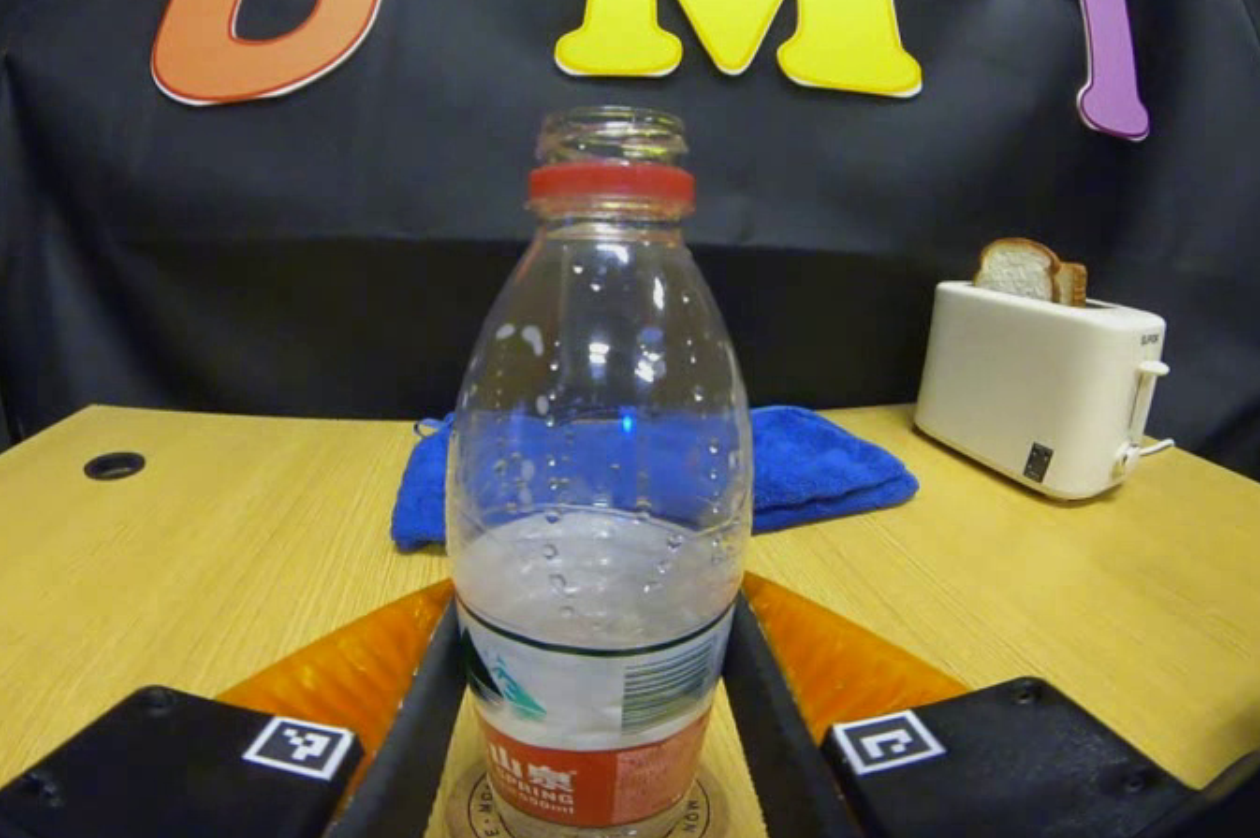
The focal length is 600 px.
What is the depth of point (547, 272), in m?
0.102
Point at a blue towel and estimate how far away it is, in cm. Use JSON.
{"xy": [826, 477], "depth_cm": 36.1}
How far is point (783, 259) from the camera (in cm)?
48.1
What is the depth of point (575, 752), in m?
0.095
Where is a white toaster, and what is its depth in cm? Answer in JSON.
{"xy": [1043, 371], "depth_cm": 34.4}
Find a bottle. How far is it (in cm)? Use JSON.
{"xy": [601, 464], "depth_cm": 9.4}
